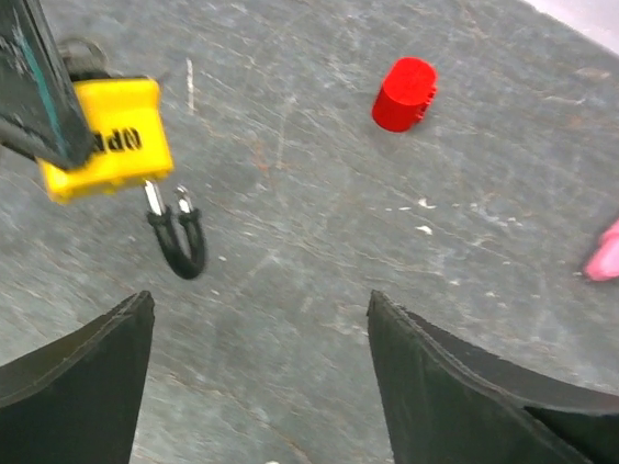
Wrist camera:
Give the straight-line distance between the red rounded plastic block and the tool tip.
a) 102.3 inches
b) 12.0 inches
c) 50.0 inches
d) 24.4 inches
b
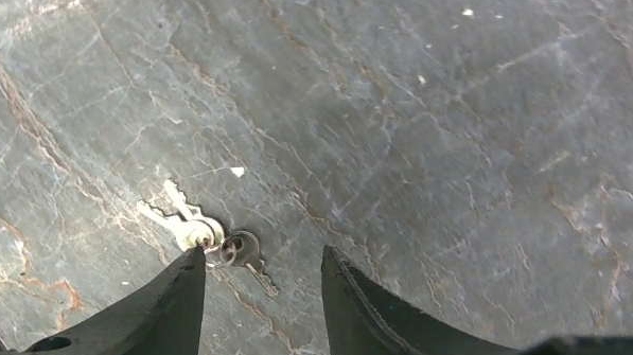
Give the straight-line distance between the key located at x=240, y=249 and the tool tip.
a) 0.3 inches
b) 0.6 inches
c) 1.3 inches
c
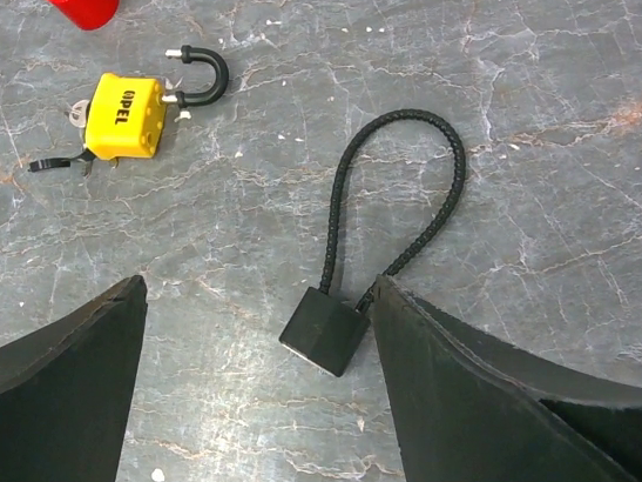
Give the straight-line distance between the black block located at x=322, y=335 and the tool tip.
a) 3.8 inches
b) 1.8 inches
a
